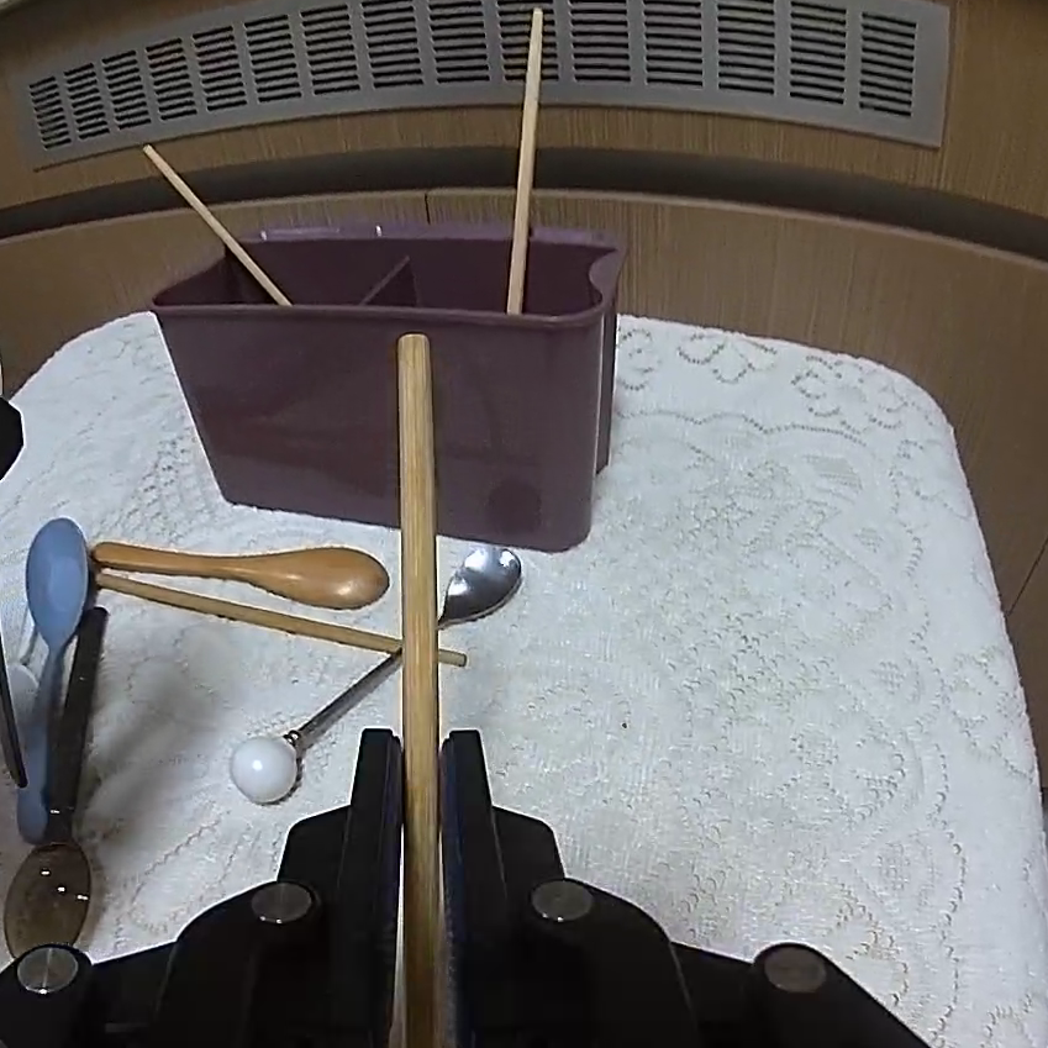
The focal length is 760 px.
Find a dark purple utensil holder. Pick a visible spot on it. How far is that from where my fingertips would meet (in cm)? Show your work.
Where the fingertips would meet: pixel (426, 765), depth: about 12.9 cm
Dark purple utensil holder: pixel (290, 394), depth: about 30.4 cm
Forward = object depth - fingertip depth = 30.4 - 12.9 = 17.5 cm
Right of the fingertips: about -5.4 cm
Down from the fingertips: about -10.3 cm
Distance = sqrt(forward^2 + right^2 + down^2) = sqrt(17.5^2 + (-5.4)^2 + (-10.3)^2) = 21.0 cm
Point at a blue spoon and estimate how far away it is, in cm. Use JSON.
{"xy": [57, 556], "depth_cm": 32.8}
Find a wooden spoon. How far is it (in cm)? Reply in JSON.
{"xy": [332, 578], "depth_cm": 31.2}
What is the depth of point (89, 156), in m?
0.458
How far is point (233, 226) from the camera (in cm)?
47.5
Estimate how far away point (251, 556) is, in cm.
33.1
